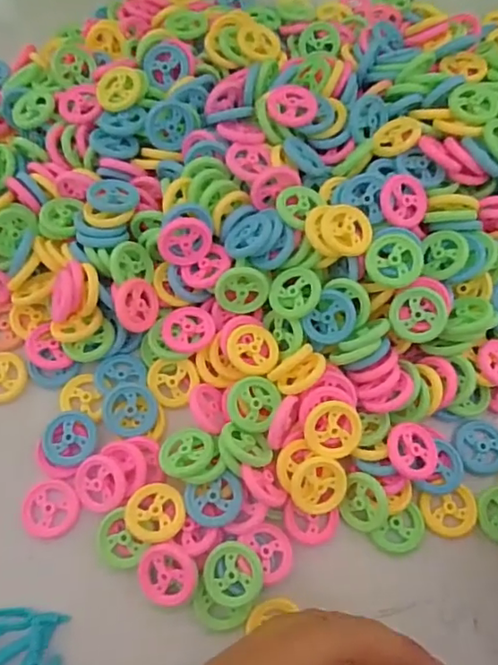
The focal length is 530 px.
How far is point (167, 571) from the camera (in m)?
0.26
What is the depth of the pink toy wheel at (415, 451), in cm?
28.0
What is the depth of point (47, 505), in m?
0.28
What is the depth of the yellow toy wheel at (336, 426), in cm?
27.6
